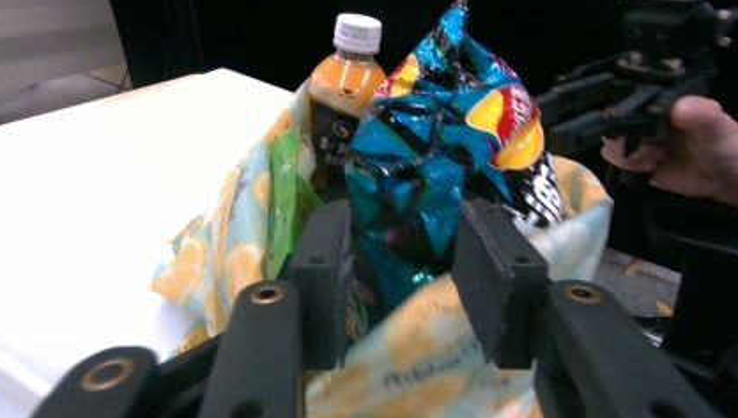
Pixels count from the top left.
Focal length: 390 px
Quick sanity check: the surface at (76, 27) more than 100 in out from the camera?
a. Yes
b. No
b
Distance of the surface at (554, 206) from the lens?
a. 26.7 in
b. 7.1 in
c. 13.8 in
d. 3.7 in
b
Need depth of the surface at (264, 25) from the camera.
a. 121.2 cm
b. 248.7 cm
a
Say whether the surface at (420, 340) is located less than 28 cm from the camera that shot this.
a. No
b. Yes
b
